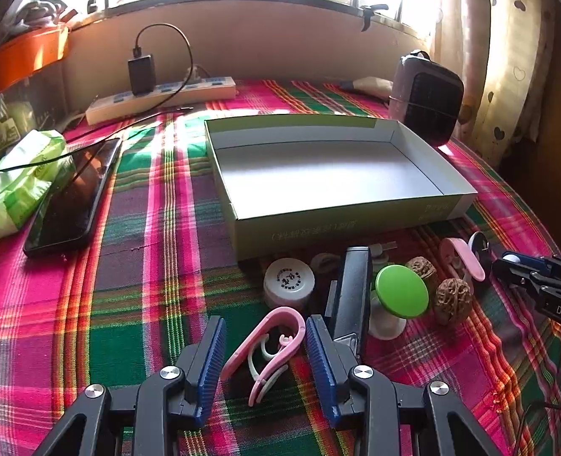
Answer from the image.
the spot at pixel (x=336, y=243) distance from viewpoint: 18 cm
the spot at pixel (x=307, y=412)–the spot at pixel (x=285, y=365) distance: 3 cm
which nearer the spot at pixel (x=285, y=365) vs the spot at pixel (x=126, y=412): the spot at pixel (x=126, y=412)
